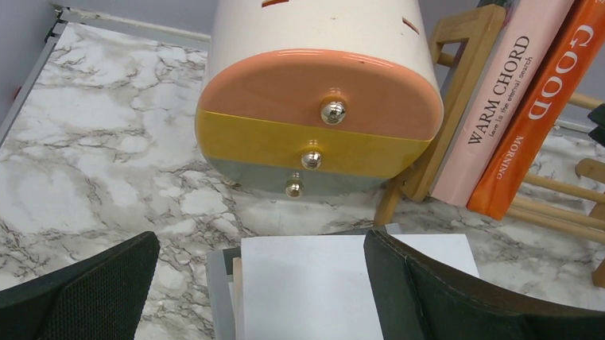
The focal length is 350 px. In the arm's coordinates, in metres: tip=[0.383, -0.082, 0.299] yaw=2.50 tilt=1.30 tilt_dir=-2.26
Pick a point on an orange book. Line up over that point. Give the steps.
Orange book: at (587, 27)
Going straight down, the gripper lands at: (247, 264)
Offset right in the picture ≈ 0.262 m
Offset up in the picture ≈ 0.187 m
Picture right, in the arm's axes = (cos(yaw), sin(yaw)) = (cos(2.50), sin(2.50)) = (-0.801, 0.598)
Picture up, in the arm's axes = (-sin(yaw), cos(yaw)) = (-0.598, -0.801)
Move = offset right × picture right + offset up × picture up = 0.262 × (-0.801, 0.598) + 0.187 × (-0.598, -0.801) = (-0.322, 0.007) m
New position = tip + move = (0.383, -0.082) + (-0.322, 0.007) = (0.061, -0.075) m
Length of the move = √((-0.322)² + 0.007²) = 0.322 m
Lined up to begin with (within 0.02 m)? 0.322 ≥ 0.02, so no
